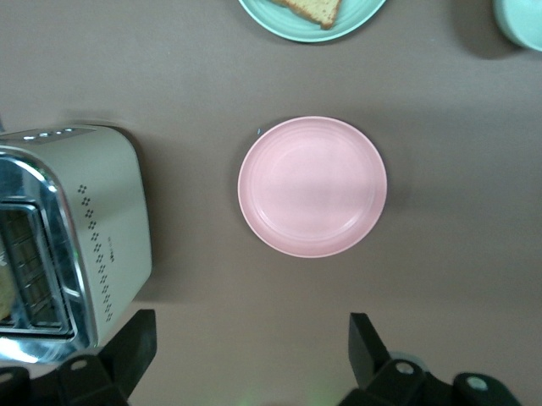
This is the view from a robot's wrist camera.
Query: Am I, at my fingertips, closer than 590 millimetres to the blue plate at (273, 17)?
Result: yes
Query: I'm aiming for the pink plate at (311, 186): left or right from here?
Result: right
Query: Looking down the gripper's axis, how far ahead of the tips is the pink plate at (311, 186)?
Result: 303 millimetres
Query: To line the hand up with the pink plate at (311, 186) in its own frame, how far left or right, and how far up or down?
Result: 62 millimetres right, 64 millimetres up
